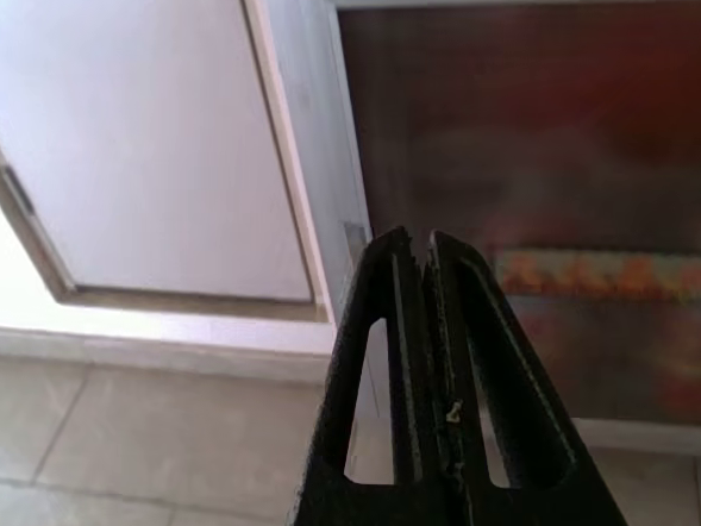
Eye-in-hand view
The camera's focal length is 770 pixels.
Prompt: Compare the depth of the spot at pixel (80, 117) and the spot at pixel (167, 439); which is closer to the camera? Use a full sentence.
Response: In this photo, of the spot at pixel (80, 117) and the spot at pixel (167, 439), the one closer to the camera is the spot at pixel (80, 117).

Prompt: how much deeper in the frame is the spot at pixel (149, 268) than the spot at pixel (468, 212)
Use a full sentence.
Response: Measured from the camera, the spot at pixel (149, 268) sits behind the spot at pixel (468, 212) by 0.54 m.

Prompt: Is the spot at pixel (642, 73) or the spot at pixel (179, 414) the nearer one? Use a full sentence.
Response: Out of the spot at pixel (642, 73) and the spot at pixel (179, 414), closest to the camera is the spot at pixel (642, 73).

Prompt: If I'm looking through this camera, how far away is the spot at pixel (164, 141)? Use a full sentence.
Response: As far as I can tell, the spot at pixel (164, 141) is 1.22 m from the camera.

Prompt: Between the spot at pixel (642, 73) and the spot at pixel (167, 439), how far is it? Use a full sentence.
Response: A straight line from the spot at pixel (167, 439) to the spot at pixel (642, 73) would be 1.11 m long.

